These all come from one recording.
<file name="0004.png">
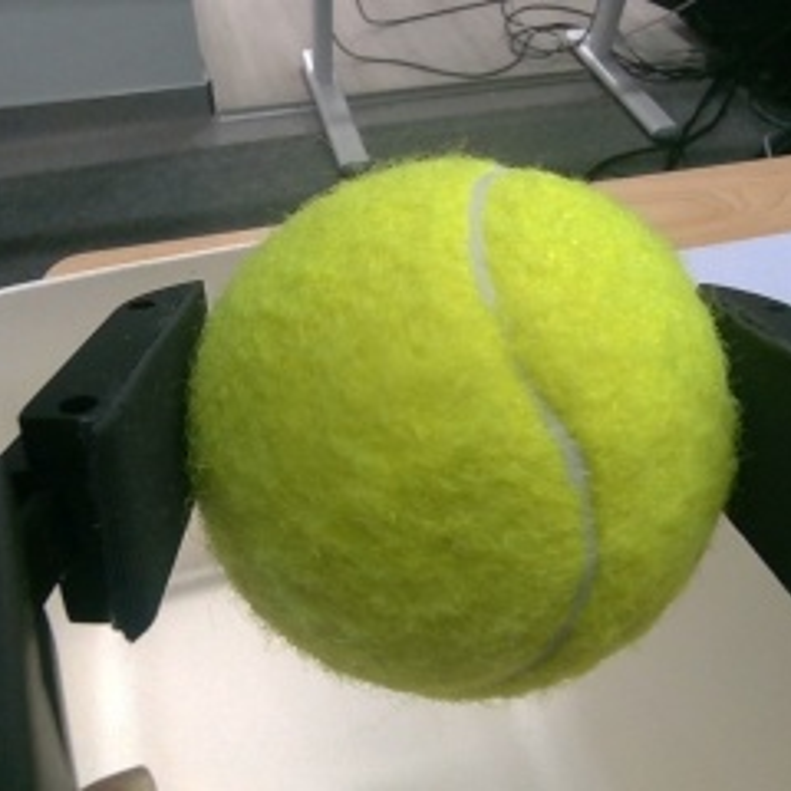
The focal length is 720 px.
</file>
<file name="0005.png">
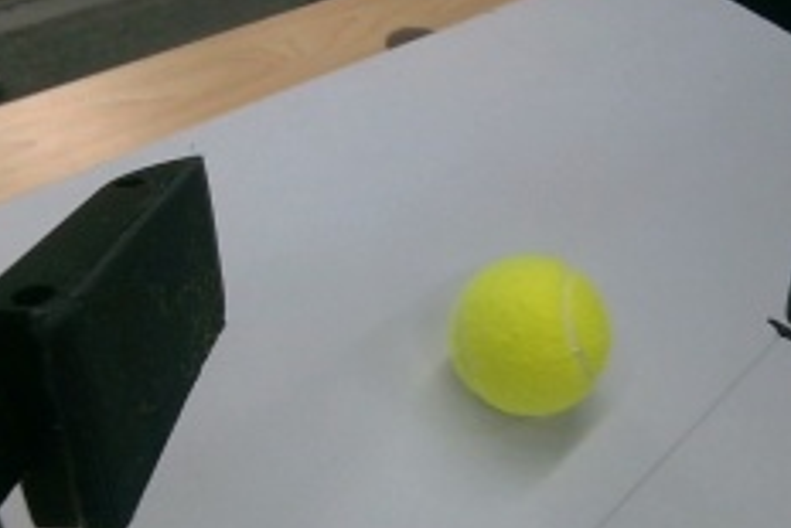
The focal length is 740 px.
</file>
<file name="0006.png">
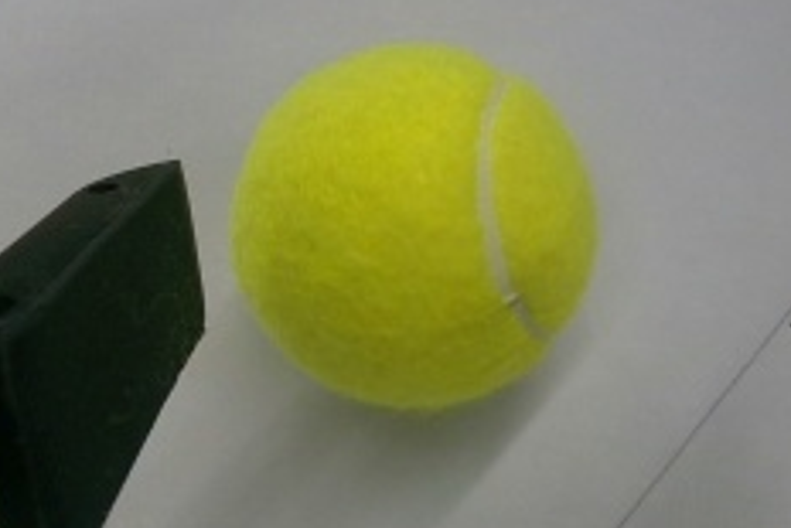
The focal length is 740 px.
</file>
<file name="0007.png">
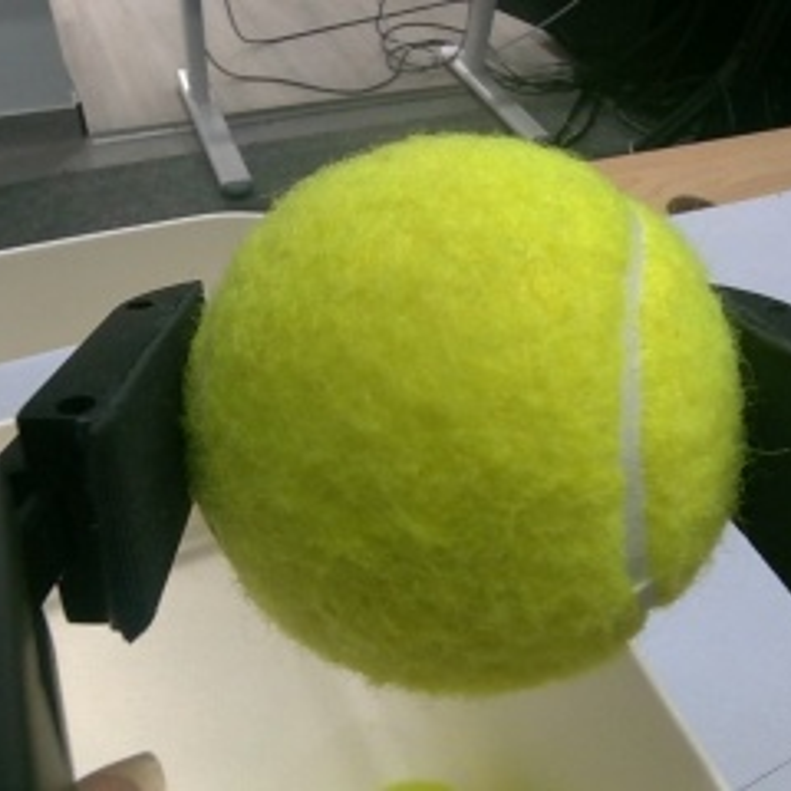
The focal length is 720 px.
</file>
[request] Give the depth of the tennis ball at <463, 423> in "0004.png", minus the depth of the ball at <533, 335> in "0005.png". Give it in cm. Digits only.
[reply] -20.7
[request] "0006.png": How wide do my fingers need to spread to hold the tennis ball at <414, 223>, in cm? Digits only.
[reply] 6.1
